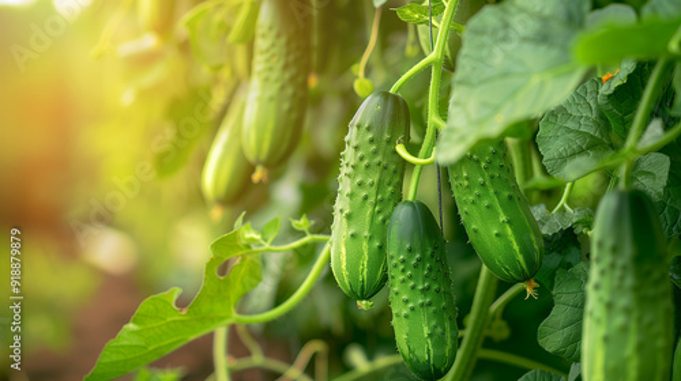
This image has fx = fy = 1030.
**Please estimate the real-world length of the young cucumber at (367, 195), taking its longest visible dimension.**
Approx. 0.115 meters

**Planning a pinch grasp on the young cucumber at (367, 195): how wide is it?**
Approx. 0.034 meters

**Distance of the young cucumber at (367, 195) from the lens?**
Approx. 0.567 meters

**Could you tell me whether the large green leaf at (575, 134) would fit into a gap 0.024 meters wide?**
No

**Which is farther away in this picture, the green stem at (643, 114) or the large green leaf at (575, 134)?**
The large green leaf

